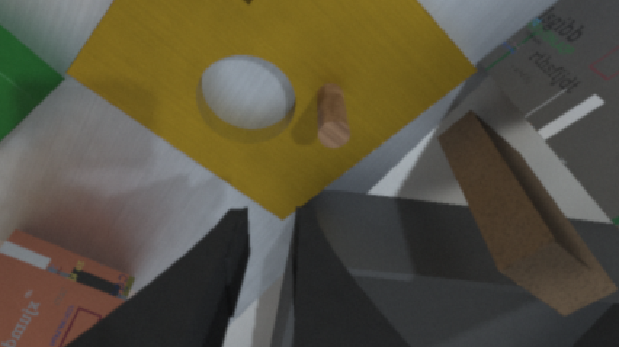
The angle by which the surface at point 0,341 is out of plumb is 0 degrees.
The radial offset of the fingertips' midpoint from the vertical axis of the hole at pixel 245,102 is 1 in.
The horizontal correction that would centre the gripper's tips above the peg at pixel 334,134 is 1 in.
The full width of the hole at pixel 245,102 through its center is 2 in.
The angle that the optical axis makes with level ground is 52 degrees.
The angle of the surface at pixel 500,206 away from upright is 0 degrees.
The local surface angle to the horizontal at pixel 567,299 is 0 degrees.
